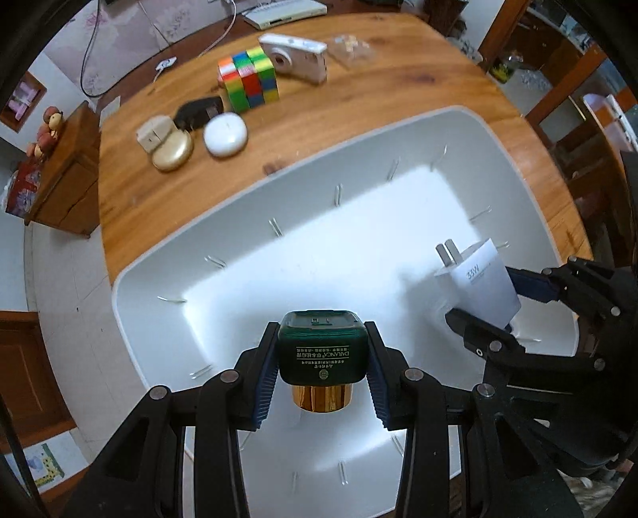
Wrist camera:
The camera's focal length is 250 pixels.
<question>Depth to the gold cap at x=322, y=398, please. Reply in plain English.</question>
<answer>The gold cap at x=322, y=398 sits 3.7 inches from the camera.</answer>
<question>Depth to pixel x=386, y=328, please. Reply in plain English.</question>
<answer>Pixel x=386, y=328 sits 7.9 inches from the camera.</answer>
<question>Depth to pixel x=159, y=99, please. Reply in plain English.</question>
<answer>Pixel x=159, y=99 sits 9.5 inches from the camera.</answer>
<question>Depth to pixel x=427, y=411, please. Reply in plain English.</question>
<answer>Pixel x=427, y=411 sits 2.3 inches from the camera.</answer>
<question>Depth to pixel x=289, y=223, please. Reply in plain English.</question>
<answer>Pixel x=289, y=223 sits 7.9 inches from the camera.</answer>
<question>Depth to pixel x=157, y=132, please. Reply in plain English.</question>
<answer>Pixel x=157, y=132 sits 7.6 inches from the camera.</answer>
